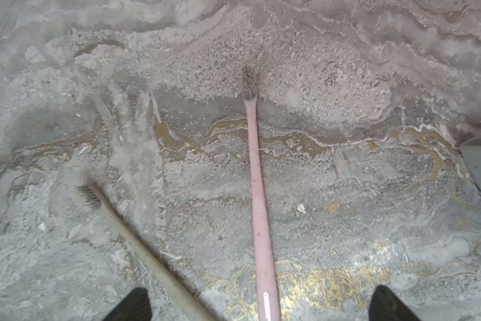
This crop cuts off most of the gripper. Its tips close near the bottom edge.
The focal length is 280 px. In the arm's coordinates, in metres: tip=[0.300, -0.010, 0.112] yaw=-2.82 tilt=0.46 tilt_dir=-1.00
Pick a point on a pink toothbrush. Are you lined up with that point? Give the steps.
Pink toothbrush: at (262, 248)
Going straight down, the gripper lands at: (281, 219)
Error right in the image ≈ -0.012 m
Error up in the image ≈ -0.018 m
Image right, in the arm's axes = (cos(yaw), sin(yaw)) = (cos(-2.82), sin(-2.82)) = (-0.949, -0.316)
Image up, in the arm's axes = (-sin(yaw), cos(yaw)) = (0.316, -0.949)
Move = error right · image right + error up · image up = -0.012 · (-0.949, -0.316) + (-0.018) · (0.316, -0.949) = (0.006, 0.021) m
New position = tip + move = (0.300, -0.010) + (0.006, 0.021) = (0.306, 0.011) m
Length of the move = √(0.006² + 0.021²) = 0.022 m
Lined up (within 0.02 m)? 0.022 ≥ 0.02, so no
